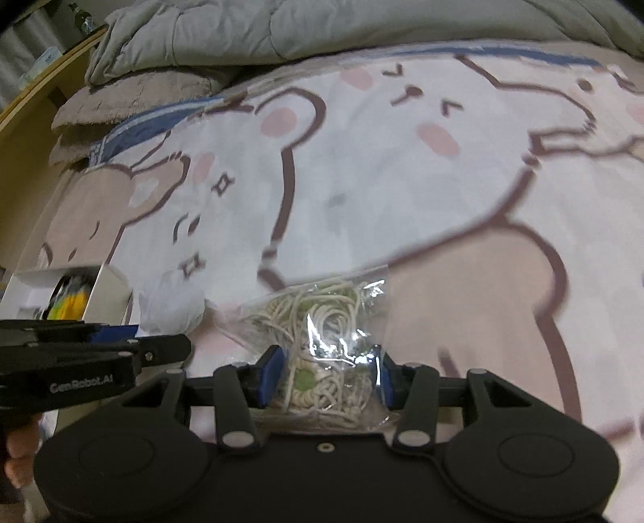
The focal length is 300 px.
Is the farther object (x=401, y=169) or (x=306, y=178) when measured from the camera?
(x=306, y=178)

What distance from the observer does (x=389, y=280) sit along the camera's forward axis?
182 millimetres

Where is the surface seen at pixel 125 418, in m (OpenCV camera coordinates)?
(-0.049, 0.033, 0.055)

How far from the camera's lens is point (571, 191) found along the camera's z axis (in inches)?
6.56

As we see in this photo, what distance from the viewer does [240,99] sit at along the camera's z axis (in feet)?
1.074

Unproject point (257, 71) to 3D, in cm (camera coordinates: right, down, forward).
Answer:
(-14.2, -42.0, 48.5)

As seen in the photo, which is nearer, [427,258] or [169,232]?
[427,258]

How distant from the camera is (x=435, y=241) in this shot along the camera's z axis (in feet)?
0.611

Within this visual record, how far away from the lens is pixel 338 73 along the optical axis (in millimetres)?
285

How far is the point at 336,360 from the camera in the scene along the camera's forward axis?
128mm

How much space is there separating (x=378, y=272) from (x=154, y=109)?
1.680 feet

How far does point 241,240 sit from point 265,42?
0.418 meters

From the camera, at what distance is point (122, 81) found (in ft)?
1.281

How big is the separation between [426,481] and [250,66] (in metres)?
0.705

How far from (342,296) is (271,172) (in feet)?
0.579

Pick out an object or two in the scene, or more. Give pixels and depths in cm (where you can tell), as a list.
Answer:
- bear-print blanket [402,181]: 21.7 cm
- white box [36,290]

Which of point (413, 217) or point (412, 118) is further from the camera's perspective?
point (412, 118)

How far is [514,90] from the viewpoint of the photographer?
224 mm
